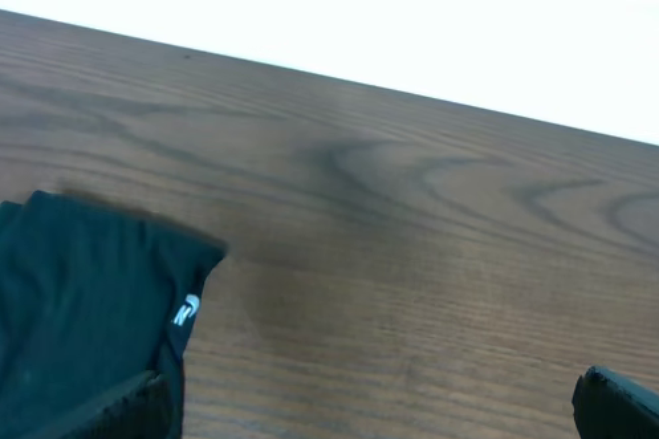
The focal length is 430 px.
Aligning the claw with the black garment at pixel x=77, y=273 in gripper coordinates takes 20.5 centimetres left and 7.9 centimetres down.
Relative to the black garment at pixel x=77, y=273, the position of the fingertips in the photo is lower.
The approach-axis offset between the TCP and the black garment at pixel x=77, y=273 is 18.3 centimetres.
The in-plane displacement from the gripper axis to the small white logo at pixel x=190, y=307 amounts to 13.1 centimetres left and 10.5 centimetres down.
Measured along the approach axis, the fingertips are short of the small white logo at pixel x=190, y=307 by 18.1 centimetres.
